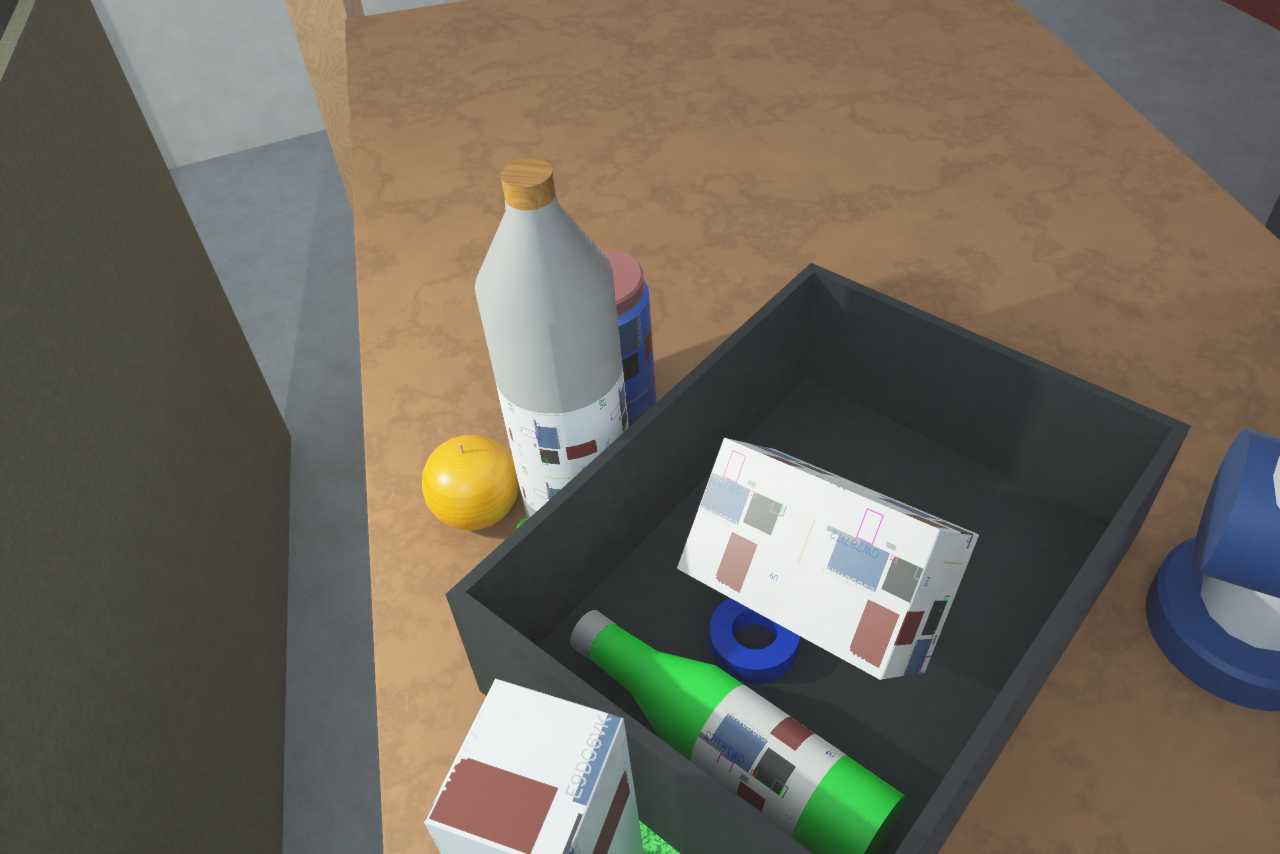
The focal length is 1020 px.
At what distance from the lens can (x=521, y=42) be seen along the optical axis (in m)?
1.37

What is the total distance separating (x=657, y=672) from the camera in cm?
65.1

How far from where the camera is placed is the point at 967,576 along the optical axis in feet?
2.45

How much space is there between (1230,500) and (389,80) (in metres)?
1.10

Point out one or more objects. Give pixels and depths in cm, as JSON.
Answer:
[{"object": "bottle", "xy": [748, 744], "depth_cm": 60.6}]

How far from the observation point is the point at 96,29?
137.0cm

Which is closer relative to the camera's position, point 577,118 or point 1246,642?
point 1246,642

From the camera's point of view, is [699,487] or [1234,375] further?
[1234,375]

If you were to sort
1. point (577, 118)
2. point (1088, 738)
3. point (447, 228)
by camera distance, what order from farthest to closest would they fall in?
point (577, 118) → point (447, 228) → point (1088, 738)

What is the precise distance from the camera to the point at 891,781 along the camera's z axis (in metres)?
0.65

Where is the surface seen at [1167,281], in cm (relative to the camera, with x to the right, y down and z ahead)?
(49.7, -13.7, 96.0)

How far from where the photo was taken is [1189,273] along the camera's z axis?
966 millimetres

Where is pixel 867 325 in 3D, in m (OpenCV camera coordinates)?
(0.181, -0.081, 0.808)

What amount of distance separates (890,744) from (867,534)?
0.491 feet

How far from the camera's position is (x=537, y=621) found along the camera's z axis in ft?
2.34

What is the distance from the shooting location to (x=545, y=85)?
1.28 meters

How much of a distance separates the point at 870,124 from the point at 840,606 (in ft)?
2.41

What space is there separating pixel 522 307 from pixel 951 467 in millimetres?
394
